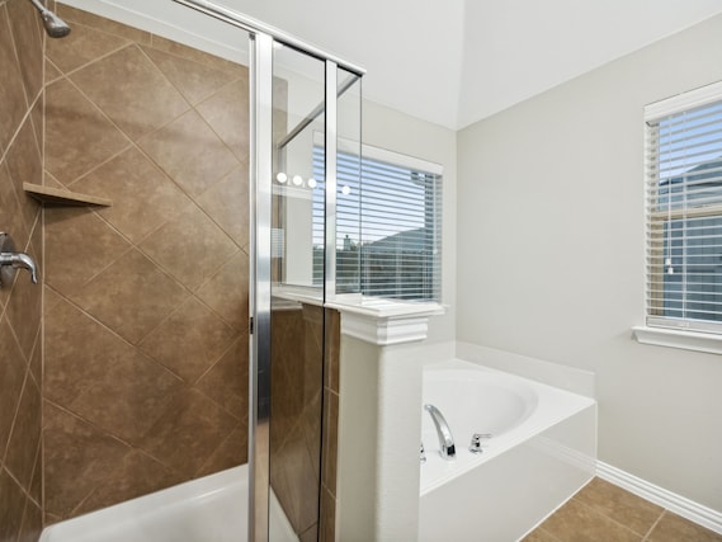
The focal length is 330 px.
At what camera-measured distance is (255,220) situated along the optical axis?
92 centimetres

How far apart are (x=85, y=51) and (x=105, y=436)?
5.51 feet

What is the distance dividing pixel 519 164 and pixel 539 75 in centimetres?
52

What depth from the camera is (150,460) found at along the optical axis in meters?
1.57

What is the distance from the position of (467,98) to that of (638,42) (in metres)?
0.94

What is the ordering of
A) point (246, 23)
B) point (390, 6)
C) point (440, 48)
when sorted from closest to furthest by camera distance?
point (246, 23) → point (390, 6) → point (440, 48)

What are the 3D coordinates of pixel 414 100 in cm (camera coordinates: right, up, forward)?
(38, 119, 228)

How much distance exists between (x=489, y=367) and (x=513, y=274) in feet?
2.30

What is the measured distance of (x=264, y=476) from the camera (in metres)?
0.99

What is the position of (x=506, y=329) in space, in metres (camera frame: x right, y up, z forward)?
(1.03, -0.41, 2.27)

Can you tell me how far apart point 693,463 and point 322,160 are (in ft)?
6.95

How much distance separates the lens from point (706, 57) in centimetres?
147

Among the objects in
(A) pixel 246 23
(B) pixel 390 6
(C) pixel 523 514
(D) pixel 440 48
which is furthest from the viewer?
(D) pixel 440 48

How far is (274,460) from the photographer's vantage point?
40.1 inches

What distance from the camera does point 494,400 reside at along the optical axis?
6.79 feet

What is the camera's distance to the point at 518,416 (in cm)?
188

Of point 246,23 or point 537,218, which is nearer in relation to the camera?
point 246,23

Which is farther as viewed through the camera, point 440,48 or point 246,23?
point 440,48

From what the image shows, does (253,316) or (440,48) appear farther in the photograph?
(440,48)

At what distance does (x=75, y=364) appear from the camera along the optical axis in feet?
4.66

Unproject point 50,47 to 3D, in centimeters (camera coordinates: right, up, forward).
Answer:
(-127, 91, 135)

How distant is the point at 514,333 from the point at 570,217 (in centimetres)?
83

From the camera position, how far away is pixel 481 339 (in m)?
2.43
